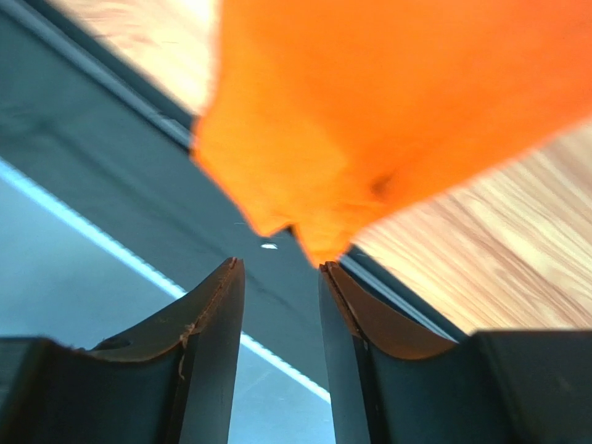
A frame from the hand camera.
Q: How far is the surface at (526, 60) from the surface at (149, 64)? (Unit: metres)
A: 0.209 metres
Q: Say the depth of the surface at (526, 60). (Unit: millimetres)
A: 195 millimetres
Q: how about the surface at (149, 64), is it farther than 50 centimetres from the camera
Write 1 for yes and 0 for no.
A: 0
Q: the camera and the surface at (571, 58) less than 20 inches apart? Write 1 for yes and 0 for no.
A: 1
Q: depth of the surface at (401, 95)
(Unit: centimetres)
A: 21.6 centimetres
